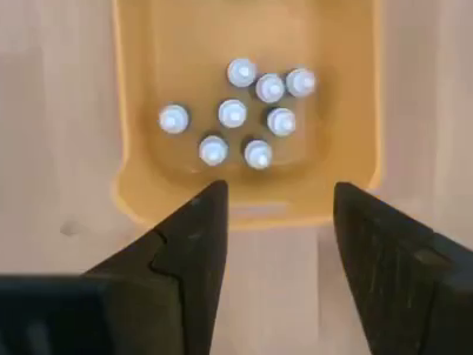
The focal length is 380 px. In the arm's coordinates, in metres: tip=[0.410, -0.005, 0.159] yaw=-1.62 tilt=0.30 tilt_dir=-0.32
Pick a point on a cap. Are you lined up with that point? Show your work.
Cap: at (213, 147)
Where the gripper would land: (245, 154)
Offset right in the picture ≈ -0.021 m
Offset up in the picture ≈ 0.005 m
Picture right, in the arm's axes = (cos(yaw), sin(yaw)) = (cos(-1.62), sin(-1.62)) = (-0.049, -0.999)
Picture up, in the arm's axes = (-sin(yaw), cos(yaw)) = (0.999, -0.049)
Move = offset right × picture right + offset up × picture up = -0.021 × (-0.049, -0.999) + 0.005 × (0.999, -0.049) = (0.006, 0.021) m
Goal = tip + move = (0.410, -0.005) + (0.006, 0.021) = (0.416, 0.016) m
Distance to move = √(0.006² + 0.021²) = 0.022 m
Lined up (within 0.02 m)? 0.022 ≥ 0.02, so no
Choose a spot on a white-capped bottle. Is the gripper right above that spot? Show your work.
White-capped bottle: at (173, 114)
Where the gripper would land: (245, 154)
Offset right in the picture ≈ -0.046 m
Offset up in the picture ≈ 0.026 m
Picture right, in the arm's axes = (cos(yaw), sin(yaw)) = (cos(-1.62), sin(-1.62)) = (-0.049, -0.999)
Picture up, in the arm's axes = (-sin(yaw), cos(yaw)) = (0.999, -0.049)
Move = offset right × picture right + offset up × picture up = -0.046 × (-0.049, -0.999) + 0.026 × (0.999, -0.049) = (0.028, 0.045) m
Goal = tip + move = (0.410, -0.005) + (0.028, 0.045) = (0.438, 0.040) m
Distance to move = √(0.028² + 0.045²) = 0.053 m
Lined up (within 0.02 m)? 0.053 ≥ 0.02, so no
